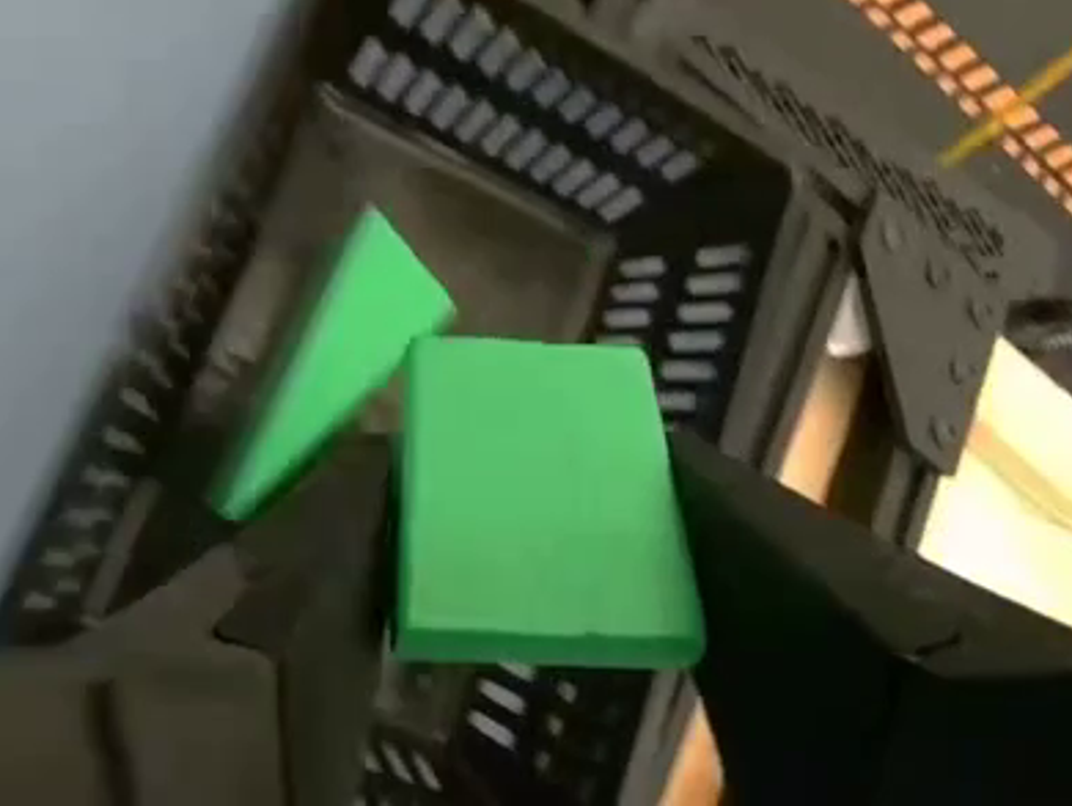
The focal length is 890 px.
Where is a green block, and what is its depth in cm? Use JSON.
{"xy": [545, 546], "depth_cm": 8.9}
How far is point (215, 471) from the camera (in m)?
0.188
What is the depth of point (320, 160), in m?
0.210
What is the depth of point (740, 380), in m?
0.194
